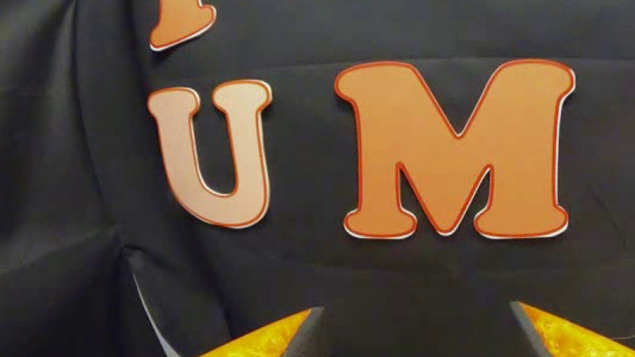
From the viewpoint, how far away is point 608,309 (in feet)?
1.71

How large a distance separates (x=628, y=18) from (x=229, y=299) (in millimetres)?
1067

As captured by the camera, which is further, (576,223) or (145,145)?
(145,145)

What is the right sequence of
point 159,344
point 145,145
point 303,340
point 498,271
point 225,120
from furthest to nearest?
1. point 159,344
2. point 145,145
3. point 225,120
4. point 498,271
5. point 303,340

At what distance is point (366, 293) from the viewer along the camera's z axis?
68.4 centimetres

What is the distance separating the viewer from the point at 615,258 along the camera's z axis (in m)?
0.50

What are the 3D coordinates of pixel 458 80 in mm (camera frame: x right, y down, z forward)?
(212, -172, 538)

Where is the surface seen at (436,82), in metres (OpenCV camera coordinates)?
(0.181, -0.169, 0.550)

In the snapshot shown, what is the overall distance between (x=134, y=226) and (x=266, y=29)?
648 millimetres

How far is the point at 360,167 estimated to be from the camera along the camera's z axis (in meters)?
0.62

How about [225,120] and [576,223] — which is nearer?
[576,223]

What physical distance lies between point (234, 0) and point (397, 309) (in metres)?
0.74

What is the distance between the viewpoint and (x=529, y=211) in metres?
0.54

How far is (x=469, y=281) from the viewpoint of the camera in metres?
0.60

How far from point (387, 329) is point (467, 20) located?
65.1cm

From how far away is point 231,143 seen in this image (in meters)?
0.72

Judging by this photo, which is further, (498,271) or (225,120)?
(225,120)

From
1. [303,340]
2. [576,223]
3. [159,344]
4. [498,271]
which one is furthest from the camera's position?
[159,344]

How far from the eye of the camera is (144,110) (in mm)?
827

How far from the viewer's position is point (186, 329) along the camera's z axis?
3.248 ft

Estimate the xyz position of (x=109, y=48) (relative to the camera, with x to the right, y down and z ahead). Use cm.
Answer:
(-55.2, -34.6, 81.3)

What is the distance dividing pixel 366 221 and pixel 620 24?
580 millimetres

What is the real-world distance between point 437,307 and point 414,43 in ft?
1.73
